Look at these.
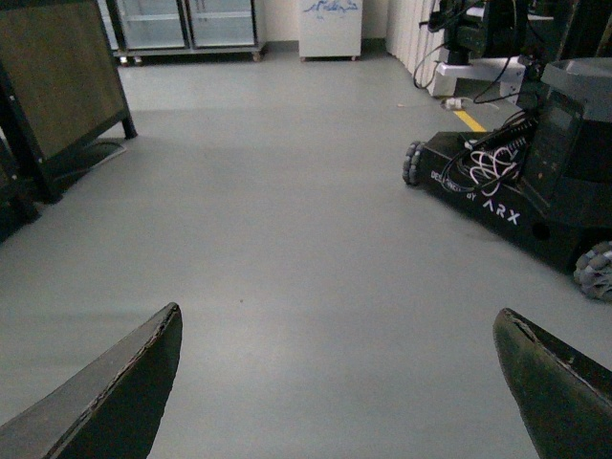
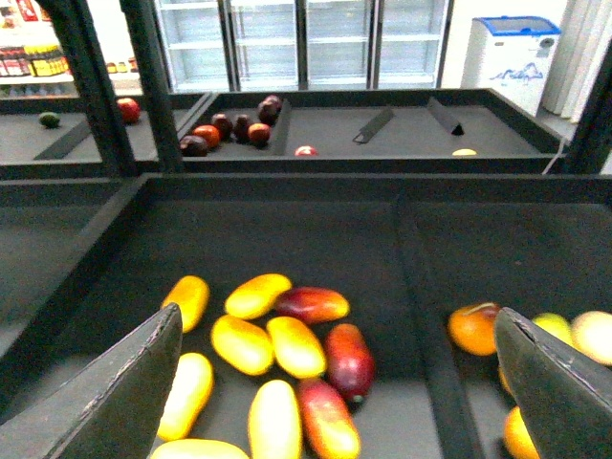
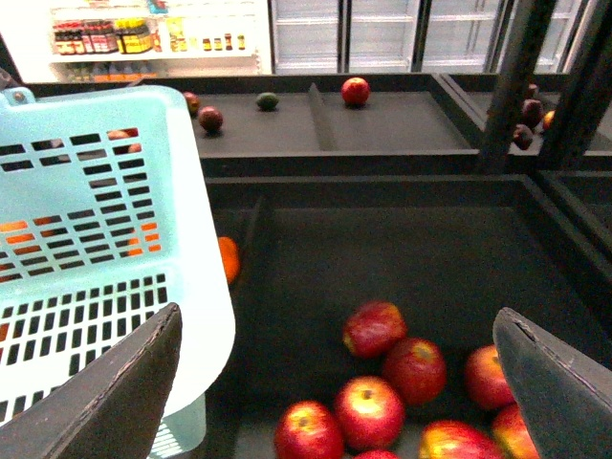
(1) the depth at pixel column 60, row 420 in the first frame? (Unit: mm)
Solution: That's 61 mm.
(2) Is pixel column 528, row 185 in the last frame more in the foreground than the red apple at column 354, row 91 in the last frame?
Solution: Yes
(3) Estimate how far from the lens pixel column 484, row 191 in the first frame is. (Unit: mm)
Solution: Around 989 mm.
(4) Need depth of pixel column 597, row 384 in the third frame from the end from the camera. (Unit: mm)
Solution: Estimated at 70 mm.
